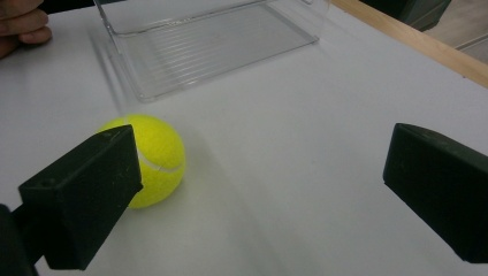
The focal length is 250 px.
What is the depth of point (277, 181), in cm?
21.2
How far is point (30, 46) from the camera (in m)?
0.323
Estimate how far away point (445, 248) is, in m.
0.179
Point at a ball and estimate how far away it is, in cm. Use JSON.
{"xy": [151, 159], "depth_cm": 15.7}
